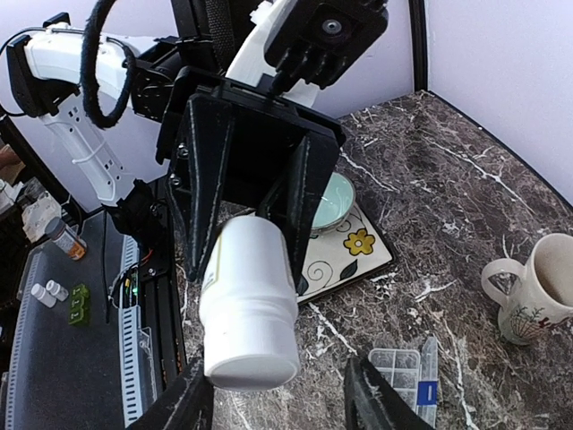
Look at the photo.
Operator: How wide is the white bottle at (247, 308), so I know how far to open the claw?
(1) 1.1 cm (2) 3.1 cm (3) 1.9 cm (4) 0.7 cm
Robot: 2
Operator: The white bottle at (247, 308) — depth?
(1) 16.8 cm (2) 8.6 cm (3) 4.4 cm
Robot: 2
